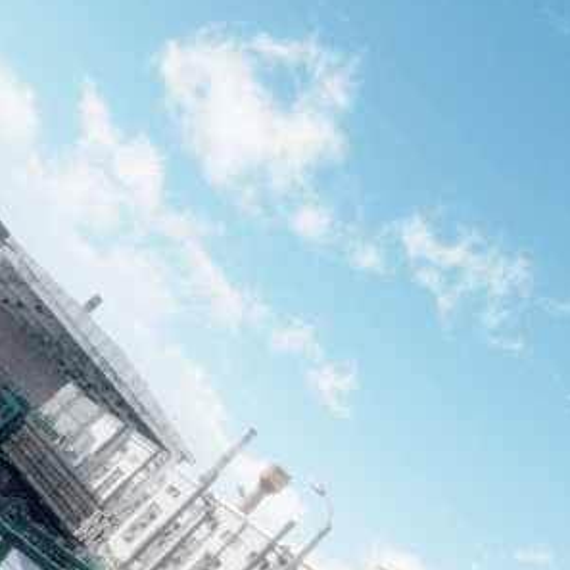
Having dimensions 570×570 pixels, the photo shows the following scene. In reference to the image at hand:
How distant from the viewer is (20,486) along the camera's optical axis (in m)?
24.3

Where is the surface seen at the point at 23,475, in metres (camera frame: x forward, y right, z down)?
(23.66, -11.05, 8.05)

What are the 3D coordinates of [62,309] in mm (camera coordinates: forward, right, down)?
(27048, -10383, 1219)

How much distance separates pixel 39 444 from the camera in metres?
24.6

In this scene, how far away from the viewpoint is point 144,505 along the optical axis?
206 ft

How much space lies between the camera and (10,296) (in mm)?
37654

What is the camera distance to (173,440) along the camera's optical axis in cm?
2963

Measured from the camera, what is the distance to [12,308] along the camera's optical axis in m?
44.1

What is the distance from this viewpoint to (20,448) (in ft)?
80.5

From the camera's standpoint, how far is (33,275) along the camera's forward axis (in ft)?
86.6

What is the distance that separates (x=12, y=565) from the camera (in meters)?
18.7

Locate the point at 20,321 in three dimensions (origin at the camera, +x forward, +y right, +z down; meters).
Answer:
(44.37, -20.48, 2.87)
